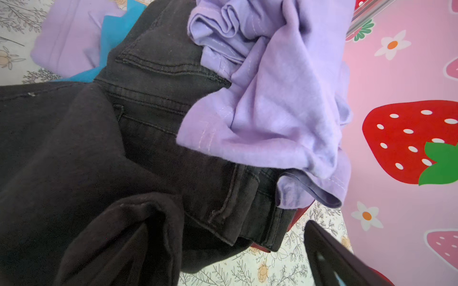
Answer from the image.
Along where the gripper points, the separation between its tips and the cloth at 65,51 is 159 millimeters.
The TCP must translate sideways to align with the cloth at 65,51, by 191 millimeters to the left.
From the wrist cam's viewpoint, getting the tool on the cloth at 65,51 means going up.
